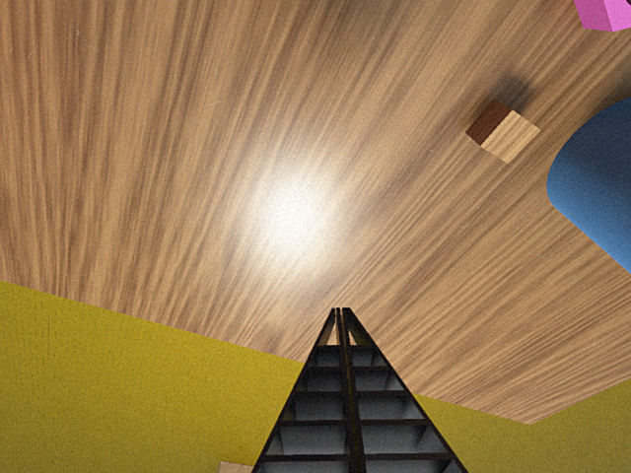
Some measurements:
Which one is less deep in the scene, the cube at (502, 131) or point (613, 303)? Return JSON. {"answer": "cube at (502, 131)"}
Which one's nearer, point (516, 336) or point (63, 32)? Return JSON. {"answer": "point (63, 32)"}
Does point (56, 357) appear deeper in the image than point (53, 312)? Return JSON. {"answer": true}
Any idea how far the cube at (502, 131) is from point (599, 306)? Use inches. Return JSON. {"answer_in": 9.5}
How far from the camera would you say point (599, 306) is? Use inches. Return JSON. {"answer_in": 11.7}
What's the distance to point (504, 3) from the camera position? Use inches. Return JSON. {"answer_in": 6.1}
